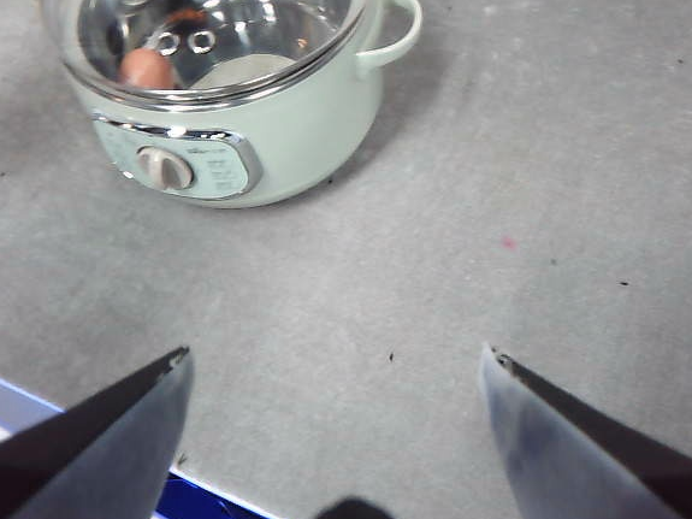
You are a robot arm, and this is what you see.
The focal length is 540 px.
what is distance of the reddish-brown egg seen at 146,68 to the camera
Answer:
around 16.6 in
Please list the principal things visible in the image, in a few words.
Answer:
Electric cooker, brown egg, grey surface, gripper fingers, blue object at the edge
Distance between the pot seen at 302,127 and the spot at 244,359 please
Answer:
around 6.9 in
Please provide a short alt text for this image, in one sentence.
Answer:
A pale green electric cooker stands on a grey surface, seen from above between two gripper fingers.
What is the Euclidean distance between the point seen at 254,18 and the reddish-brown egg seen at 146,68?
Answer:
around 4.6 in
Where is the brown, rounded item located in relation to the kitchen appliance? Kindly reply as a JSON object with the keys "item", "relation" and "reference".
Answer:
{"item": "brown egg", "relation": "in", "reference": "pale green electric cooker"}
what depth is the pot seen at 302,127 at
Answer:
around 14.8 in
